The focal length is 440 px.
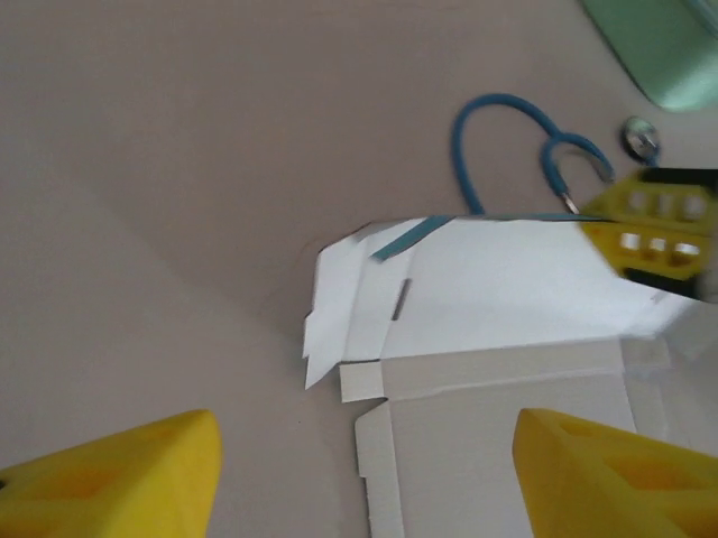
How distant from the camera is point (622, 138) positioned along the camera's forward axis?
0.43 m

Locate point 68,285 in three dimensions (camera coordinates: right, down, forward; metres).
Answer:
(-0.187, 0.011, 0.282)

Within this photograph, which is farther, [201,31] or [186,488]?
[201,31]

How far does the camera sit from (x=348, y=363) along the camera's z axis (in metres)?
0.29

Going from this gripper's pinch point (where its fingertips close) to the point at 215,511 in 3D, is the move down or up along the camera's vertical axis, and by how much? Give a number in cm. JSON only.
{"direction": "down", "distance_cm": 10.9}

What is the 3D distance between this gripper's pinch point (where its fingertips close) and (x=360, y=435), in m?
0.21

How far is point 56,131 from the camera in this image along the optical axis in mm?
314

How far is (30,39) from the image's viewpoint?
334mm

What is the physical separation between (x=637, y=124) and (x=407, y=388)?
36.1 cm

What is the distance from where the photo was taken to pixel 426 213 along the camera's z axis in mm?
357

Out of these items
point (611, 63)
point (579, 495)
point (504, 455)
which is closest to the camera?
point (579, 495)

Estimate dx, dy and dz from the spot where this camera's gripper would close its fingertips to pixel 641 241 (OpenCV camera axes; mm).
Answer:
(121, -47, 97)

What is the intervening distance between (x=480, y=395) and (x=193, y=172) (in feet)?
0.87

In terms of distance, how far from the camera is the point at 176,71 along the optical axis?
1.152 ft

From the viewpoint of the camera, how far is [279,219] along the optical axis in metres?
0.33

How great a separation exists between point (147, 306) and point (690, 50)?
52.0 cm

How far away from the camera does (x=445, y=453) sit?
29.8 centimetres

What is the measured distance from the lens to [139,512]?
0.206 ft

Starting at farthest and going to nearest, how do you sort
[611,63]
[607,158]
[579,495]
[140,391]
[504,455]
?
[611,63]
[607,158]
[504,455]
[140,391]
[579,495]

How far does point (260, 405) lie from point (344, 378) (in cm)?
5.7

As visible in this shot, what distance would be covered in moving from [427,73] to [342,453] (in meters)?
0.33

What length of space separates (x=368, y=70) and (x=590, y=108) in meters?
0.23

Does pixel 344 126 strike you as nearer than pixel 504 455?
No

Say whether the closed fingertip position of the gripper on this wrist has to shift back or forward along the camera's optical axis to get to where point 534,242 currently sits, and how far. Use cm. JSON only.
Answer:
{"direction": "forward", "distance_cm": 15.7}

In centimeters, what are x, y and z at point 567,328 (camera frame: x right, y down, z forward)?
(15.3, 4.5, 32.5)

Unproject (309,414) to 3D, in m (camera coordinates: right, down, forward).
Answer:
(-0.033, 0.095, 0.288)

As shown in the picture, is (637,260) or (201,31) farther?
(201,31)
